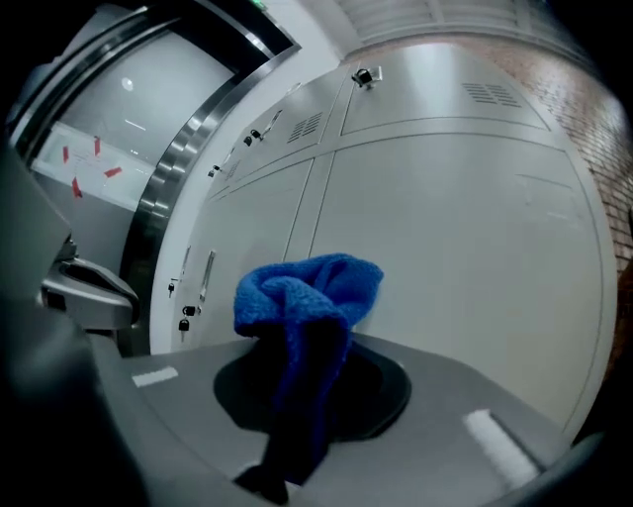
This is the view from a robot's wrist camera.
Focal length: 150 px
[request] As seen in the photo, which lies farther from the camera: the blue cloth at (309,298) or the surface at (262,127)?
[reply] the surface at (262,127)
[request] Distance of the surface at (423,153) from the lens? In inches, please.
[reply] about 4.0in
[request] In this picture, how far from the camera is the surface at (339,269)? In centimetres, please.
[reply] about 9.8cm
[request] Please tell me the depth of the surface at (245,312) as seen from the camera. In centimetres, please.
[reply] about 6.8cm
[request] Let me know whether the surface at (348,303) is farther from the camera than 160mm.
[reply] nope
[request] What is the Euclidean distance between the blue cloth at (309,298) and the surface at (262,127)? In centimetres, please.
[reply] about 56.4cm
